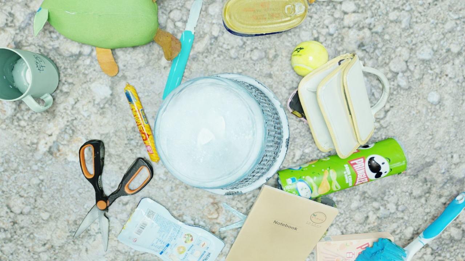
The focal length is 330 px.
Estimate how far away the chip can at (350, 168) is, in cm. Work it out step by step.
Edge pixels: (280, 189), (405, 151)
Physical size parallel to the image plane ≈ 24.7 cm
Size in the image = sqrt((405 - 280)^2 + (189 - 151)^2) = 131 px
Distance from the camera = focal length * physical size / size in the image = 330 * 24.7 / 131 = 62.2 cm
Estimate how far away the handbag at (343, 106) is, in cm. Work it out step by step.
Edge pixels: (309, 126), (386, 78)
Physical size parallel to the image plane ≈ 16.3 cm
Size in the image = sqrt((386 - 309)^2 + (126 - 78)^2) = 91 px
Distance from the camera = focal length * physical size / size in the image = 330 * 16.3 / 91 = 59.1 cm
